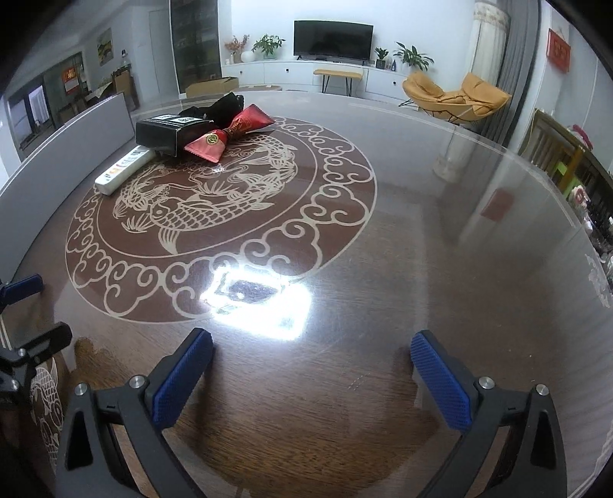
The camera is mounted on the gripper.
Prompt: The spot at pixel column 214, row 241 is how far from the camera, in millimetres?
Response: The depth is 164 millimetres.

Prompt: The spot at pixel column 235, row 221 is how far from the camera, in millimetres?
Response: The depth is 176 millimetres.

Prompt: The spot at pixel column 268, row 147 is how far from the camera, in millimetres?
Response: The depth is 252 millimetres.

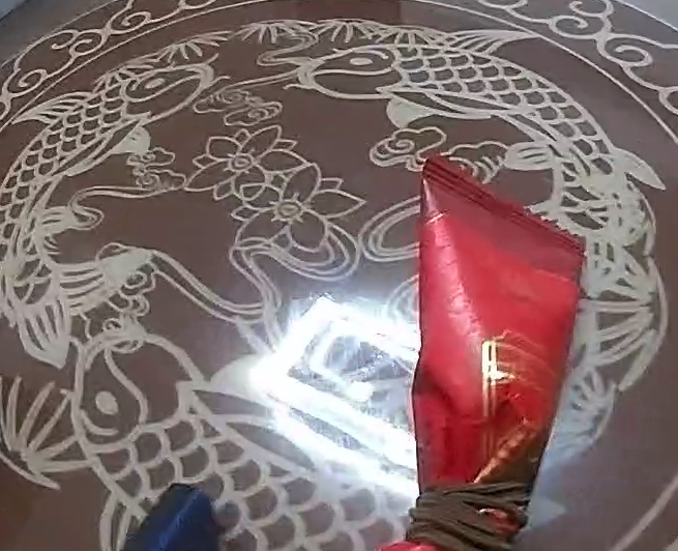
Prompt: The spot at pixel column 458, row 422 is how far from the camera, in millimetres?
Response: The depth is 85 millimetres.

Prompt: The spot at pixel column 643, row 45 is how far from the camera, in millimetres?
Response: The depth is 193 millimetres.

Prompt: The spot at pixel column 611, row 422 is how far from the camera, in millimetres?
Response: The depth is 108 millimetres.

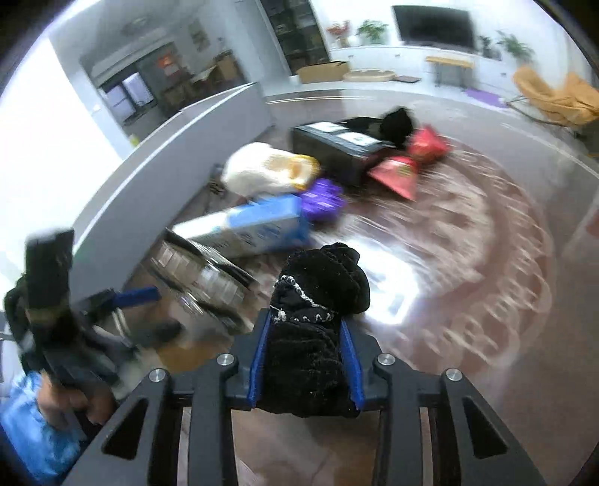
Prompt: The spot at pixel column 201, row 190 is how far from the camera, in millimetres?
Response: The depth is 326 millimetres.

Prompt: The spot at pixel column 245, row 395 is how far from the camera, in millimetres?
Response: The depth is 61 millimetres.

Prompt: The spot at pixel column 103, row 280 is how far from the camera, in millimetres?
Response: The depth is 227 millimetres.

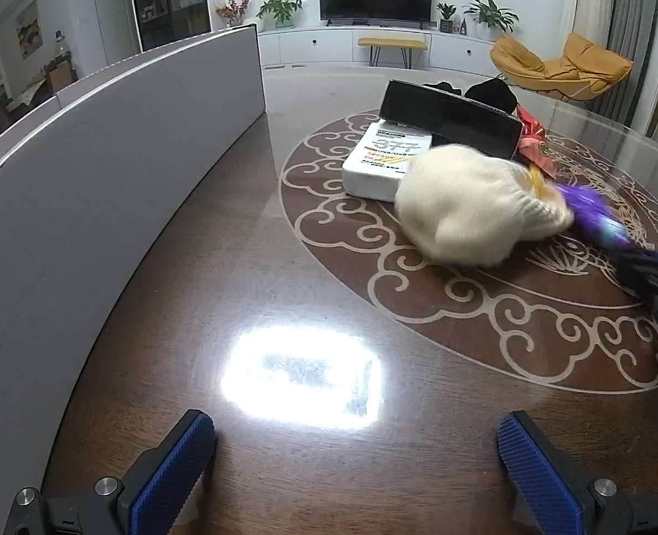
Prompt: The spot at pixel column 364, row 489 is how far from the camera, in millimetres?
Response: The depth is 83 millimetres.

Prompt: The spot at pixel column 585, row 492 is how far from the camera, in millimetres?
Response: The depth is 48 millimetres.

Prompt: The spot at pixel column 309, row 422 is how far from the camera, in millimetres?
Response: The depth is 100 millimetres.

